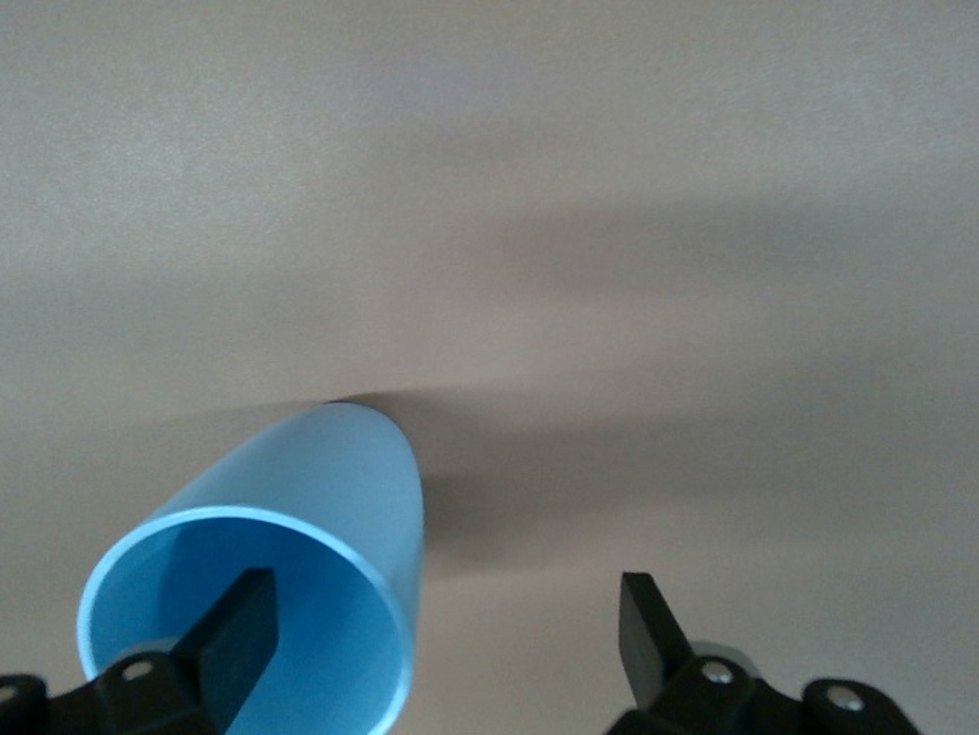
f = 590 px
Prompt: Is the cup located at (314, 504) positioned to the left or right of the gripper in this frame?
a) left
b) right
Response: a

